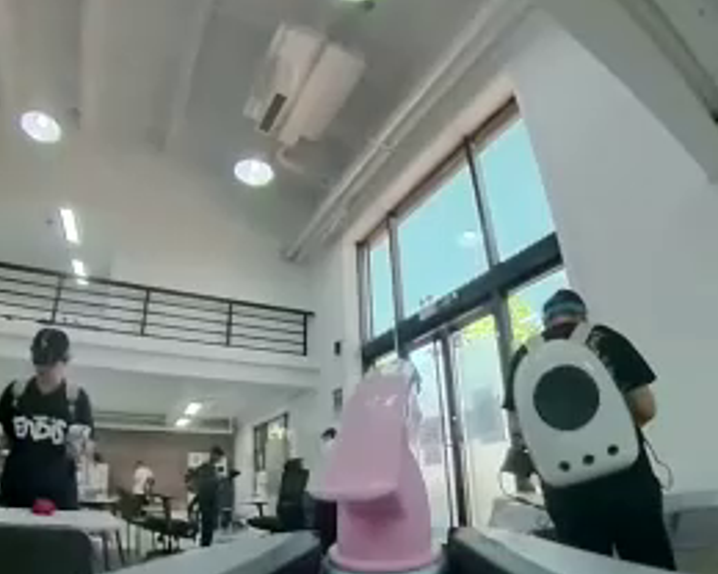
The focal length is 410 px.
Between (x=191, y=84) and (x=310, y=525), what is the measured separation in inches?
226.68

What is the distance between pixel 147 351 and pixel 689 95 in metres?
5.875

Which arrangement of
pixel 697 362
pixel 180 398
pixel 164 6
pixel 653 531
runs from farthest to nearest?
1. pixel 180 398
2. pixel 164 6
3. pixel 697 362
4. pixel 653 531

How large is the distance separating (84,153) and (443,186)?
5151 millimetres

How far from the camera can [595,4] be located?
4.083ft

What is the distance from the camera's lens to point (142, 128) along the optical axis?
581.8 centimetres

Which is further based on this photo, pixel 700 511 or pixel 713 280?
pixel 713 280

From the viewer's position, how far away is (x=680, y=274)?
6.870ft

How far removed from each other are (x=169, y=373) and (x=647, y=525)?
5.446m

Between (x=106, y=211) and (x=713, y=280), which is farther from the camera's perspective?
(x=106, y=211)

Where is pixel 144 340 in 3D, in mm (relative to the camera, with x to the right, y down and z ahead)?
(-2822, 667, 5132)

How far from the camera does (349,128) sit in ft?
19.027

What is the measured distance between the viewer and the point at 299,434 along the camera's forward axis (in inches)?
246.78

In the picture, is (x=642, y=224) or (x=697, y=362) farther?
(x=642, y=224)

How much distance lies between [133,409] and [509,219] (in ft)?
20.520

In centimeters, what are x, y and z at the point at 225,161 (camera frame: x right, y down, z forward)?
(-209.8, -199.2, 634.7)

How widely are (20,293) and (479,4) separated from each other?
661.7 centimetres

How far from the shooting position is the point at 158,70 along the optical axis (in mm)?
5044

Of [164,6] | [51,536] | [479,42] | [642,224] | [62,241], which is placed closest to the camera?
[51,536]

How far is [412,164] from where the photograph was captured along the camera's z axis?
4860 mm

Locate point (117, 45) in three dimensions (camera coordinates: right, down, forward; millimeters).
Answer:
(-3078, -3135, 4617)

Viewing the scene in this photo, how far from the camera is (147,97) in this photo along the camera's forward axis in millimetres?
5383

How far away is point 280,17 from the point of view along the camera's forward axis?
443.9 centimetres
